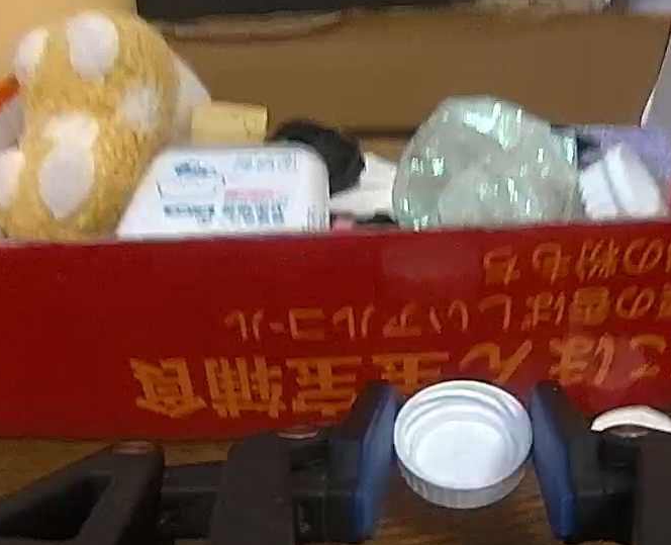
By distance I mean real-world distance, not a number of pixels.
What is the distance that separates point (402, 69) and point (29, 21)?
217 mm

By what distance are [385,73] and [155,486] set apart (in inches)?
12.52

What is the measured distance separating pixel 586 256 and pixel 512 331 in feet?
0.091

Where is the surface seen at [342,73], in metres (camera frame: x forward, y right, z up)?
(0.383, 0.002, 0.103)

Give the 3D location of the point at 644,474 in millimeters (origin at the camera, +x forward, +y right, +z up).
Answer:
(87, 38, -26)

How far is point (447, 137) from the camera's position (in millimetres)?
224

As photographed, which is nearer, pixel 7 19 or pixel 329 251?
pixel 329 251

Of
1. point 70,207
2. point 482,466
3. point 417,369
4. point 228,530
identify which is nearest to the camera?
point 228,530

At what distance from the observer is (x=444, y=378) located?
198mm

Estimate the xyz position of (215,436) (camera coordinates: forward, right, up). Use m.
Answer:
(0.213, -0.035, -0.047)

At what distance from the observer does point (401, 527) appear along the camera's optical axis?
0.613 ft

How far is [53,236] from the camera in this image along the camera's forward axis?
0.795ft

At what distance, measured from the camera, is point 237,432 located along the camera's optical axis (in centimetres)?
21.1

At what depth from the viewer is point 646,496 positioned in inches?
3.18

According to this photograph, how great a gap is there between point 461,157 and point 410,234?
0.201 ft

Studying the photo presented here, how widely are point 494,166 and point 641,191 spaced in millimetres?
45

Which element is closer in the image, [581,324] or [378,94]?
[581,324]

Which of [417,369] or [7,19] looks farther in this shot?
[7,19]

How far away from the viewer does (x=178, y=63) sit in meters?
0.305

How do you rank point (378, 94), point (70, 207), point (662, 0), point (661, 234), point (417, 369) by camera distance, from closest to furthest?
point (661, 234)
point (417, 369)
point (70, 207)
point (378, 94)
point (662, 0)

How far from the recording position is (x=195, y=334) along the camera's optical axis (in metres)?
0.190

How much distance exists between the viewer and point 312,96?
0.390 m

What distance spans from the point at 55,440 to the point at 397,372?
108 millimetres
